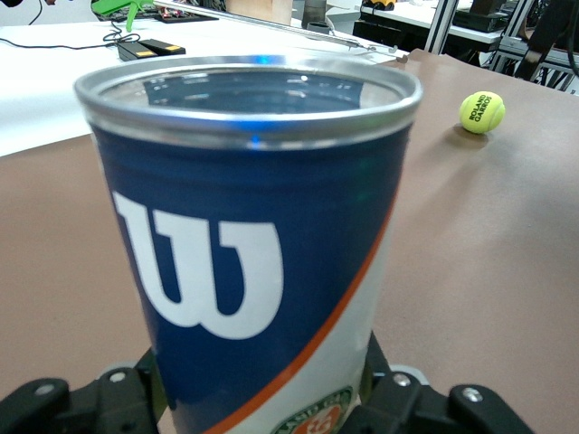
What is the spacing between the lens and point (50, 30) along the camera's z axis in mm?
844

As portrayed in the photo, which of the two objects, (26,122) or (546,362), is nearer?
(546,362)

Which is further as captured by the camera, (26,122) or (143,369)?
(26,122)

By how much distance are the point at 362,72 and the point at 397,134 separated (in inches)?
1.82

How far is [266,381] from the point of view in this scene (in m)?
0.089

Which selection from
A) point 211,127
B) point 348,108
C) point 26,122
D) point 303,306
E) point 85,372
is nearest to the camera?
point 211,127

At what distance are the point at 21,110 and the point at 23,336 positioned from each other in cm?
41.3

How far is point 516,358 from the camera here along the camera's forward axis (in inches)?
10.49

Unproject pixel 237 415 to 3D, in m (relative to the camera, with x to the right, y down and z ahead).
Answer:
(-0.015, 0.052, 0.094)

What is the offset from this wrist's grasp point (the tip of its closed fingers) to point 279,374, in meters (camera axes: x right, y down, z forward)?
(0.007, -0.023, -0.076)

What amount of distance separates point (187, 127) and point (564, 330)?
13.93 inches

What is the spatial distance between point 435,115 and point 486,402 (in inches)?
25.16

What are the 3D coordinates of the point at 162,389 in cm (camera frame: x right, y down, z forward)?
(-4.7, 6.1, 12.5)

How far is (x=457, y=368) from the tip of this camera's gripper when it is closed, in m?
0.167

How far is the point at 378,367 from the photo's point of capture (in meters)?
0.121

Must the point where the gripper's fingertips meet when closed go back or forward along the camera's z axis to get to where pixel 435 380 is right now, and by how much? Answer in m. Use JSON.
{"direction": "forward", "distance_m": 0.083}

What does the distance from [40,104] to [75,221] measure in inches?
12.40

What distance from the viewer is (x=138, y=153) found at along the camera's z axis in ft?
0.221

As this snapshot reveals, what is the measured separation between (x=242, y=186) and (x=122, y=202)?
30mm

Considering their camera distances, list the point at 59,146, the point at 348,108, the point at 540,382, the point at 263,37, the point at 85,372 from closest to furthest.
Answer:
the point at 348,108 < the point at 85,372 < the point at 540,382 < the point at 59,146 < the point at 263,37

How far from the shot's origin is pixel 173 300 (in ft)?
0.275

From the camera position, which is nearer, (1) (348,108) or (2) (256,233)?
(2) (256,233)

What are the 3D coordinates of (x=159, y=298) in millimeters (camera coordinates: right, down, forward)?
(-33, 19, 86)

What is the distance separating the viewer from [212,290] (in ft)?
0.258

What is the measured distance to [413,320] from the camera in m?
0.285

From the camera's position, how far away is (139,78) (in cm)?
10.0

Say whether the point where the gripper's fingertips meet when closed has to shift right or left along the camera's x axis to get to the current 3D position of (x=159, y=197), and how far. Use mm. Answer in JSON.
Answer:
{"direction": "left", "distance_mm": 17}
